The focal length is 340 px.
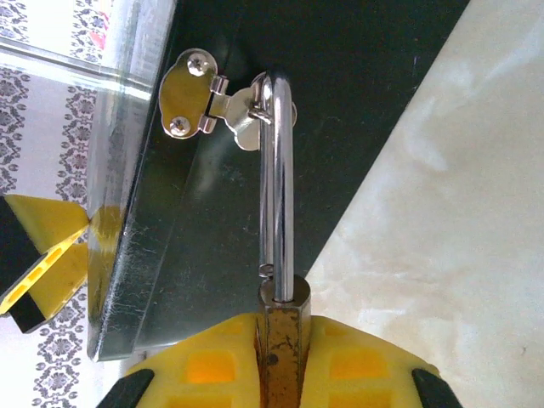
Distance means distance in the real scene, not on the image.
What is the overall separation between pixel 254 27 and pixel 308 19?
1.6cm

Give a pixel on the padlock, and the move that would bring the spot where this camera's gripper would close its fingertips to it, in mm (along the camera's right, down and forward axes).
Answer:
(278, 246), offset (1, -26, -14)

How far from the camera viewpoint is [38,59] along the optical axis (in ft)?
2.095

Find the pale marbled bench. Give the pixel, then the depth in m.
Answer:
[459,256], 0.101 m

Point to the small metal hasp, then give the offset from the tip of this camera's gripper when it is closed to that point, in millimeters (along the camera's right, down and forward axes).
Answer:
(208,102), offset (-18, -65, 1)

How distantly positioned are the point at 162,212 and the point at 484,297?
0.339 feet

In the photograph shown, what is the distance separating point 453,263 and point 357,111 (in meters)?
0.058

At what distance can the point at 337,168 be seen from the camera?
0.128 m

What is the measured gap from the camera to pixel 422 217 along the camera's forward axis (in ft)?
0.367

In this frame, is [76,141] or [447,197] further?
[76,141]

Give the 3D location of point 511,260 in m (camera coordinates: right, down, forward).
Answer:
(0.064, 0.014, 0.089)

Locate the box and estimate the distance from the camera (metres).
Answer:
[357, 102], 0.114 metres

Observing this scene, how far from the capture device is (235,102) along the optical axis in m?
0.093

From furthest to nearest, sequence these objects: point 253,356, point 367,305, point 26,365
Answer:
point 26,365, point 367,305, point 253,356

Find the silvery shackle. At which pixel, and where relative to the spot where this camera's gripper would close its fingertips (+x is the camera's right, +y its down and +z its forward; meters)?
(276,170), offset (0.000, -0.044, -0.013)

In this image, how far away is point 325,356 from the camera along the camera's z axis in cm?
6.9

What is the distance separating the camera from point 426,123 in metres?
0.114

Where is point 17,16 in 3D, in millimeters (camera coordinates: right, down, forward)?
(-425, -319, 553)

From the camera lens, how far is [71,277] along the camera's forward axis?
270 mm

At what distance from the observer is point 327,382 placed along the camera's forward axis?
2.37 inches

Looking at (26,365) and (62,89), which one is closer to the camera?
(26,365)

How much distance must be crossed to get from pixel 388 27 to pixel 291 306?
0.285 feet
